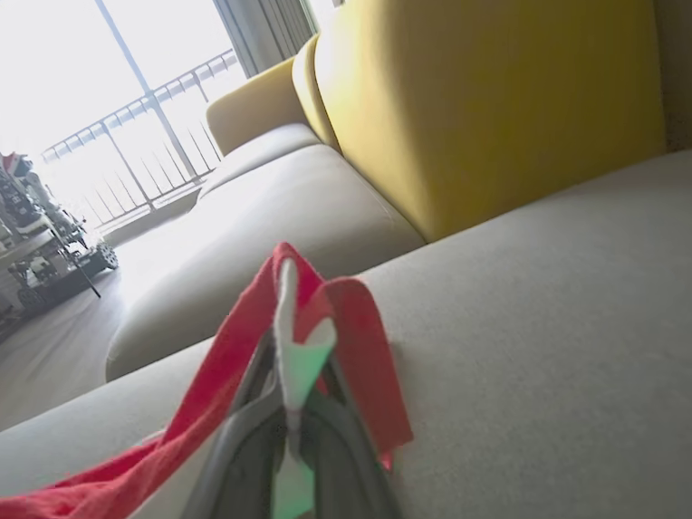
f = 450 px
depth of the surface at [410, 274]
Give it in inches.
17.5
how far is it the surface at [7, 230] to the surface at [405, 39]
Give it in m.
2.748
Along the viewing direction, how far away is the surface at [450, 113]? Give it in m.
0.559
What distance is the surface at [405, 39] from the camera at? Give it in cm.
53.1
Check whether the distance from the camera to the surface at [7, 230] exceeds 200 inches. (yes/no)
no
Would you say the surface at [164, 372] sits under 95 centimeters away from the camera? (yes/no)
yes
